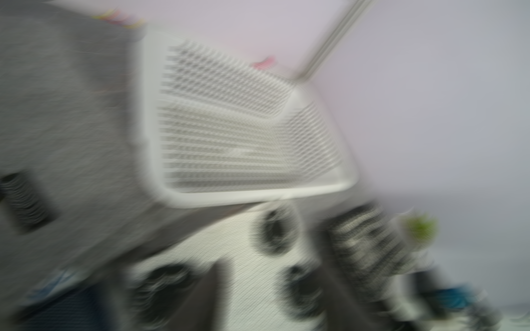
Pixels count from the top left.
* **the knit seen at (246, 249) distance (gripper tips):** 205 mm
